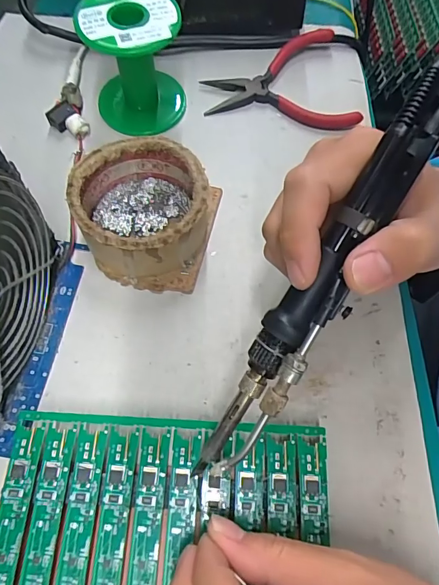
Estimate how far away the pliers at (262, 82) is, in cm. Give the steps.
Opposite edges: (204, 115), (363, 116)
True size parallel to the image plane ≈ 13.0 cm
Apparent size = √((363 - 204)² + (116 - 115)²) = 159 px
Focal length ≈ 410 px
Distance = focal length × true size / apparent size = 410 × 13.0 / 159 = 33.5 cm
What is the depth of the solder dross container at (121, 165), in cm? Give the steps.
Opposite edges: (151, 136), (151, 291)
True size parallel to the image plane ≈ 10.1 cm
Apparent size = 291 - 136 = 155 px
Distance = focal length × true size / apparent size = 410 × 10.1 / 155 = 26.7 cm
